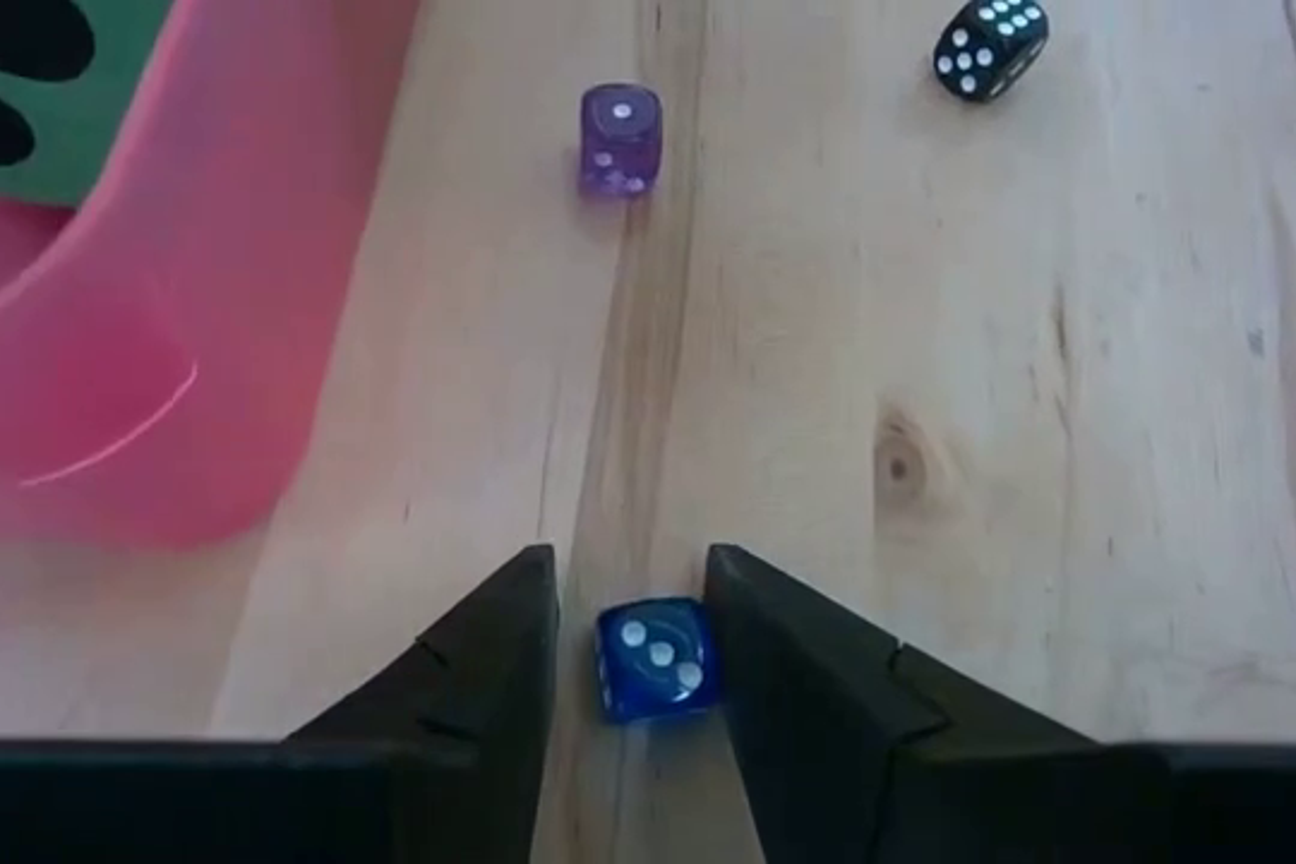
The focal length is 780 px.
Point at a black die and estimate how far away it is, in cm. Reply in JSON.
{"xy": [990, 44], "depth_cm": 13.8}
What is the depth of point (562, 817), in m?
0.099
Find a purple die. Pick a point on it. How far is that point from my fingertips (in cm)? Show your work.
Where the fingertips would meet: pixel (635, 575), depth: about 11.0 cm
Purple die: pixel (620, 138), depth: about 12.5 cm
Ahead = object depth - fingertip depth = 12.5 - 11.0 = 1.5 cm
Right of the fingertips: about -0.1 cm
Down from the fingertips: about -6.8 cm
Distance = sqrt(ahead^2 + right^2 + down^2) = sqrt(1.5^2 + (-0.1)^2 + (-6.8)^2) = 7.0 cm
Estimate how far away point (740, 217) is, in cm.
13.5
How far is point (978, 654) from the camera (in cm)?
10.9
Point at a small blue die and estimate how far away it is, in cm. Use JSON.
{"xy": [656, 661], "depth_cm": 9.8}
